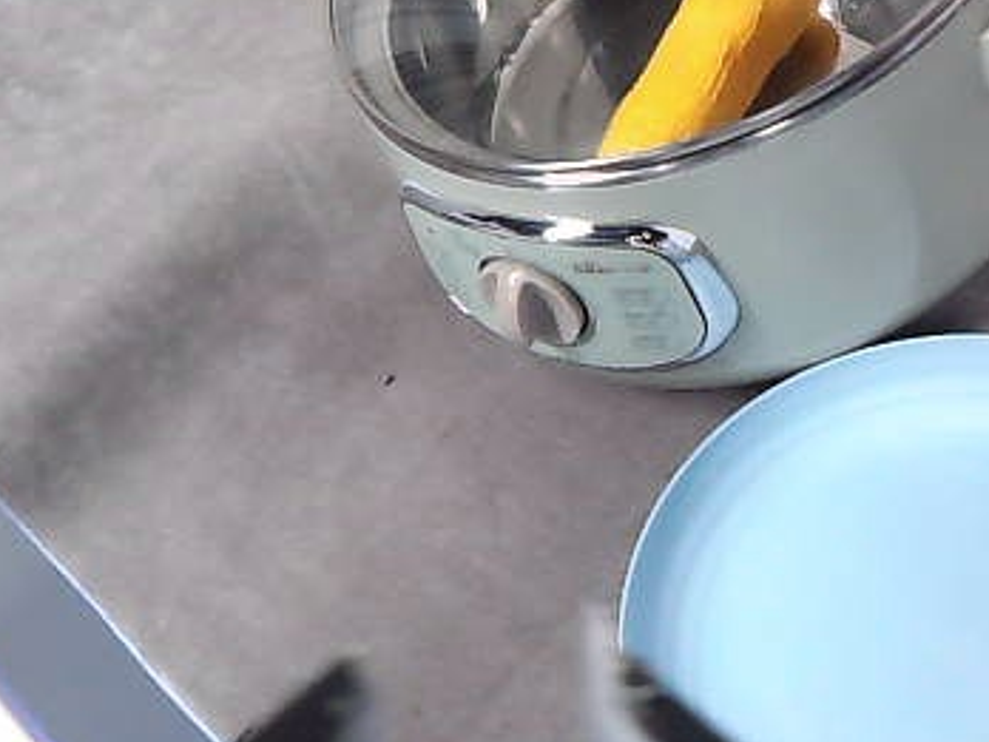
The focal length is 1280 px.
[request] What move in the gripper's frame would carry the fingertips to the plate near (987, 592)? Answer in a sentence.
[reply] The hand-frame displacement from the fingertips to the plate near (987, 592) is 156 mm to the right, 118 mm down and 239 mm forward.
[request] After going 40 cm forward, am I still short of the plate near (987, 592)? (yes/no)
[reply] no
